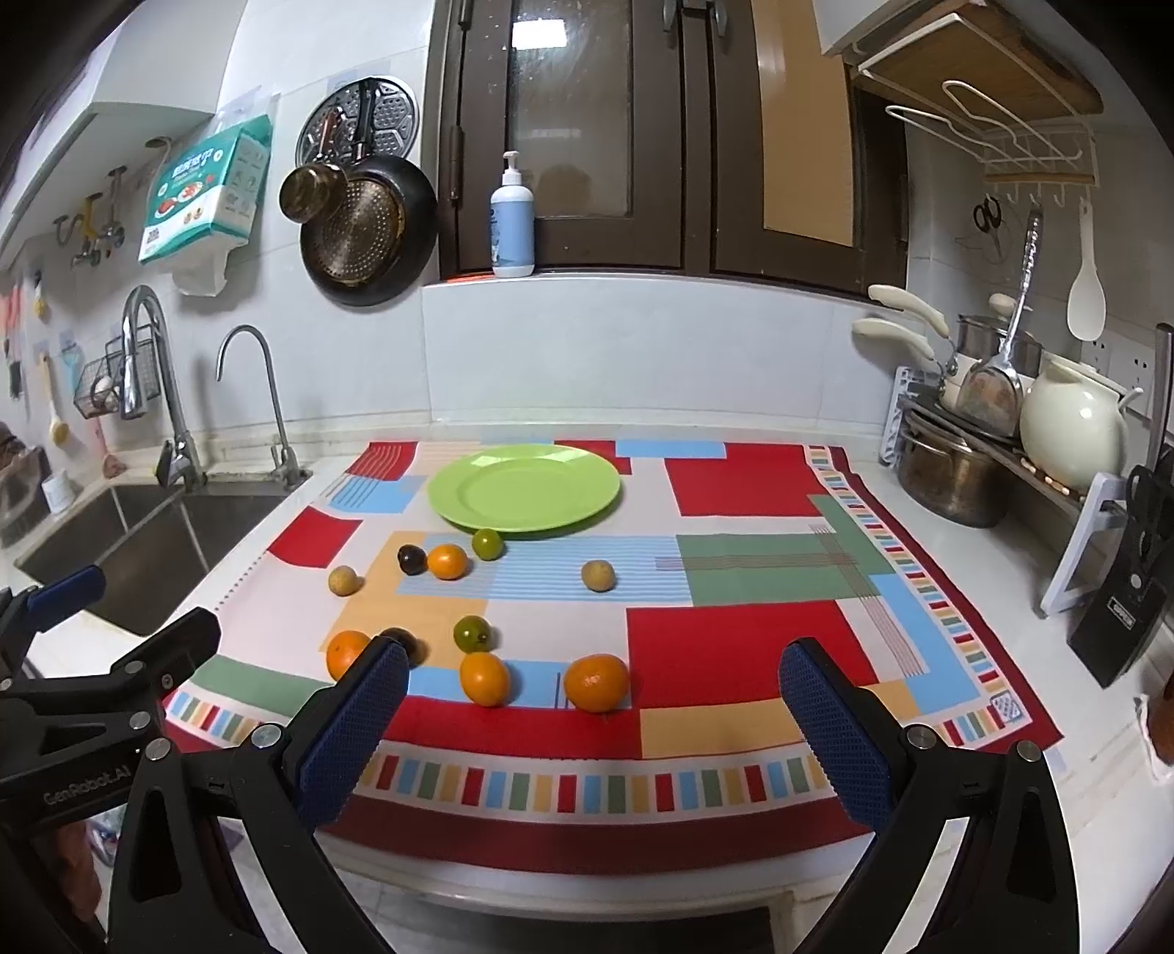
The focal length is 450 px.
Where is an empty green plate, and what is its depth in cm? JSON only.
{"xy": [524, 487], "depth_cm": 52.2}
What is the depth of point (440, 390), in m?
0.61
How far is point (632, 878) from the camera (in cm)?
16.4
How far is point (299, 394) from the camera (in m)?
0.61
